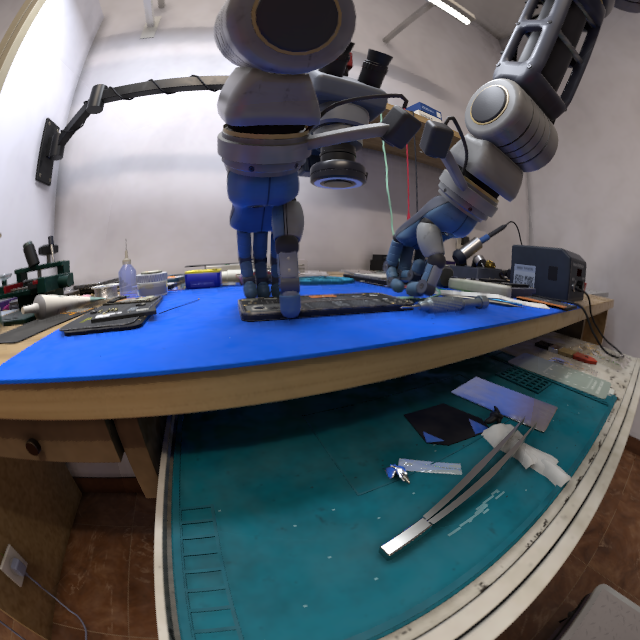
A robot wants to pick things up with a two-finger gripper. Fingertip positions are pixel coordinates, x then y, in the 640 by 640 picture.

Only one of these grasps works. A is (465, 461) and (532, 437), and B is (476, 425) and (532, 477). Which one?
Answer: B

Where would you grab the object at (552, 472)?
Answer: [[462, 459], [498, 503]]

